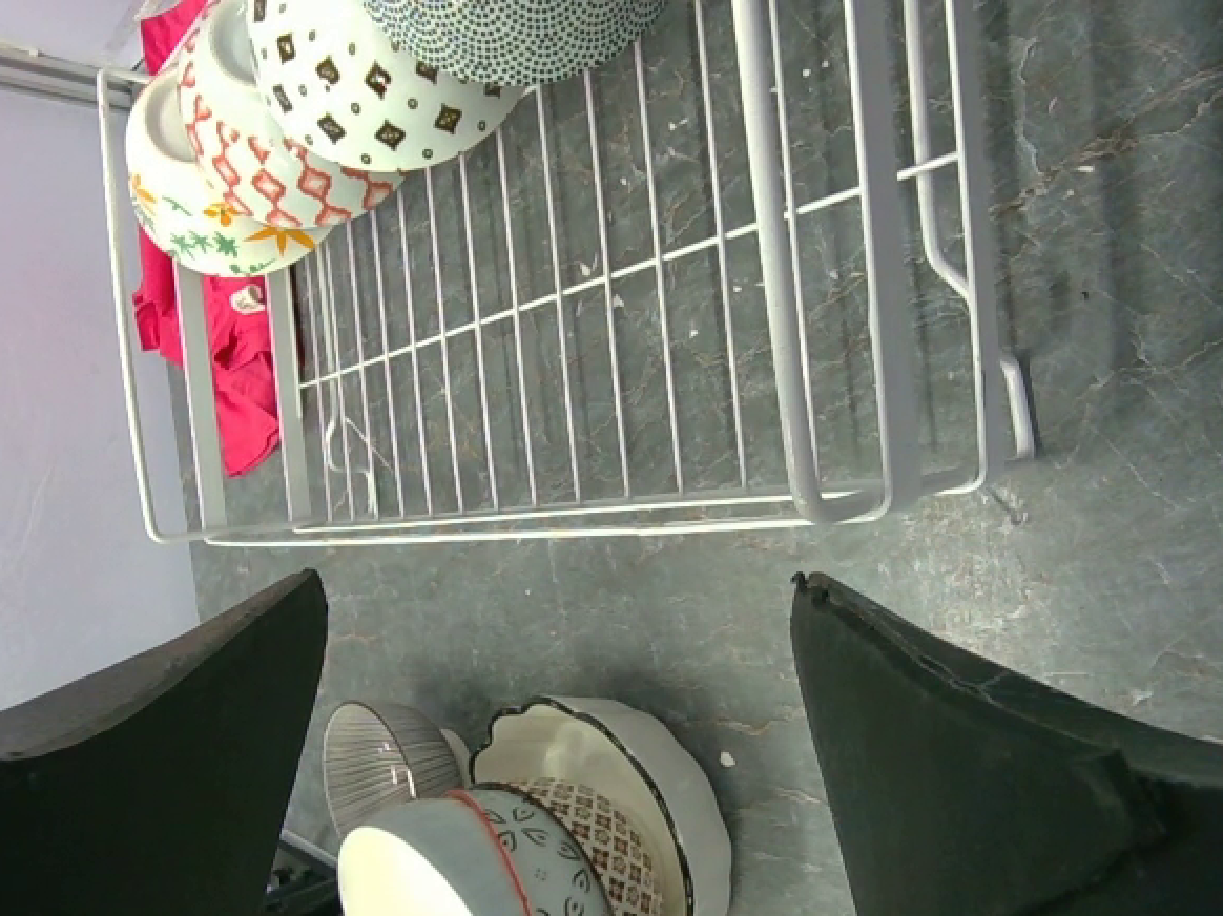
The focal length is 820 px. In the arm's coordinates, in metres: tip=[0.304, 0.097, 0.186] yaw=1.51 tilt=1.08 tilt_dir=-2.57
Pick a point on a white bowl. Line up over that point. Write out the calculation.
White bowl: pixel (267, 177)
Going straight down, the gripper lands at: (952, 522)
Gap right in the image ≈ -0.248 m
Gap up in the image ≈ 0.138 m
Image right, in the arm's axes = (cos(yaw), sin(yaw)) = (cos(1.51), sin(1.51)) = (0.061, 0.998)
Image up, in the arm's axes = (-sin(yaw), cos(yaw)) = (-0.998, 0.061)
Move = gap right · image right + gap up · image up = -0.248 · (0.061, 0.998) + 0.138 · (-0.998, 0.061) = (-0.153, -0.239) m
New position = tip + move = (0.304, 0.097) + (-0.153, -0.239) = (0.151, -0.142) m
Distance to move = √((-0.153)² + (-0.239)²) = 0.284 m
Lined up already (within 0.02 m)? 0.284 ≥ 0.02, so no
